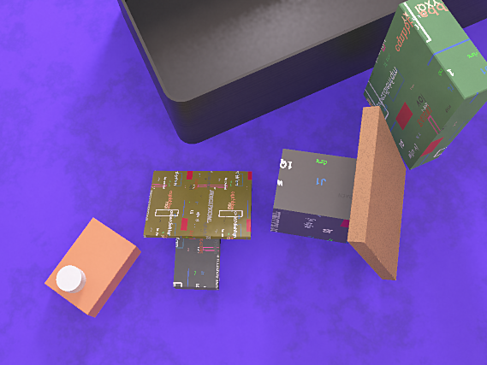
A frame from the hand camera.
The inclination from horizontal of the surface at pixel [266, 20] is 0°.
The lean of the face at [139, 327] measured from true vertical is 90°.
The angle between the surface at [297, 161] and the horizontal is 0°.
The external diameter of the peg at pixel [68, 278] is 0.02 metres.
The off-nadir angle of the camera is 20°.
